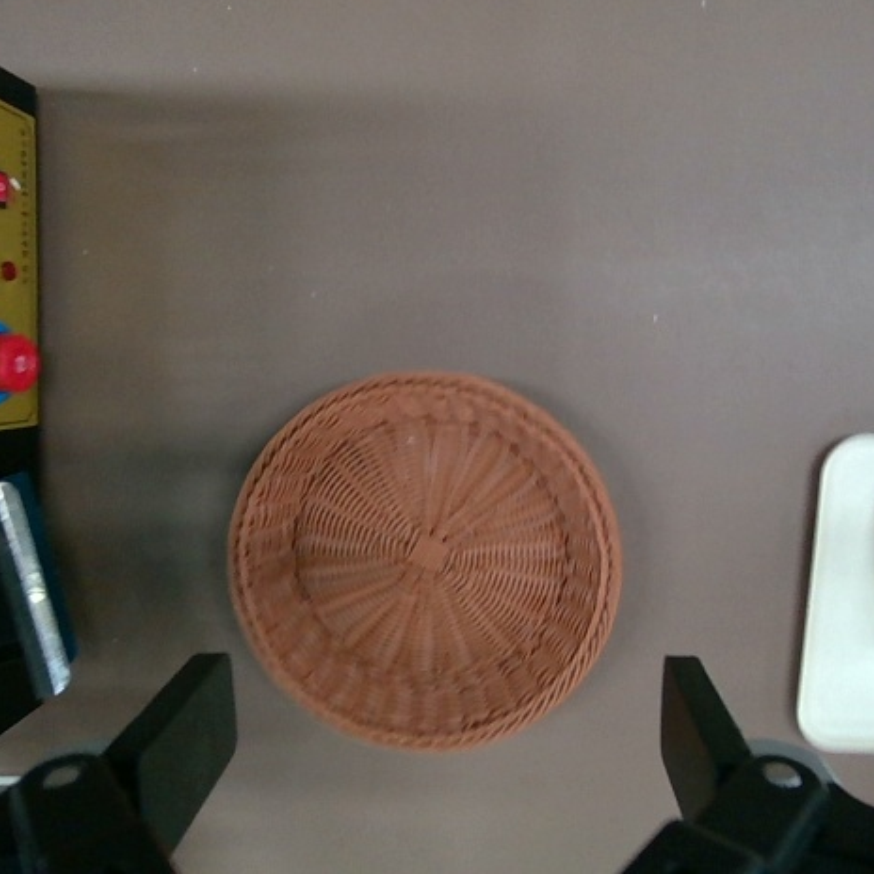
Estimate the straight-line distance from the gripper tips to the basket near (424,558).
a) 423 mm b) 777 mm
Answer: a) 423 mm
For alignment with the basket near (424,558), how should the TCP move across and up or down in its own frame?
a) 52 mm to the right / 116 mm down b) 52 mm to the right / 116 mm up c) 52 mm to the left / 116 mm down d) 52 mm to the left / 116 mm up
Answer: c) 52 mm to the left / 116 mm down
